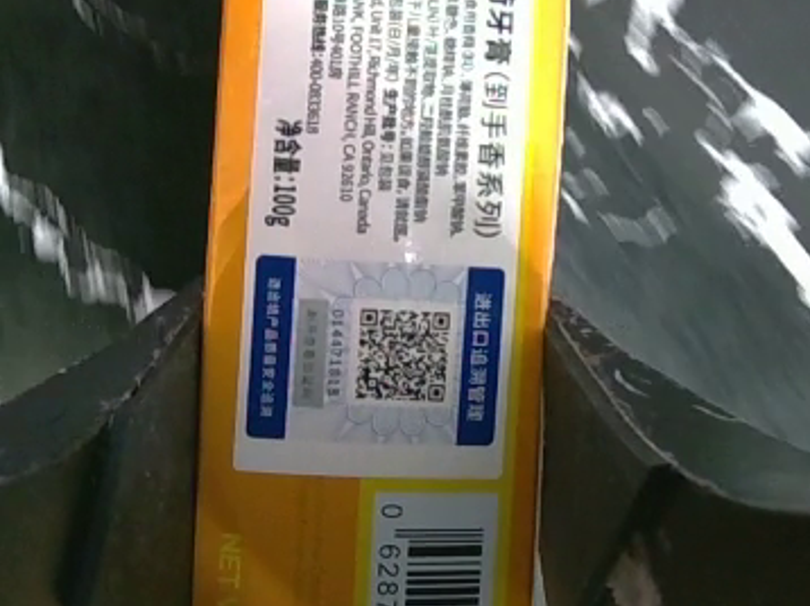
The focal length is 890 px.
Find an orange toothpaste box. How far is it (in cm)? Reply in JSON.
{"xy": [385, 168], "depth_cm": 11.5}
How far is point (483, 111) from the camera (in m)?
0.116
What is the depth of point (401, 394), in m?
0.115
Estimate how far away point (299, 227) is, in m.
0.114
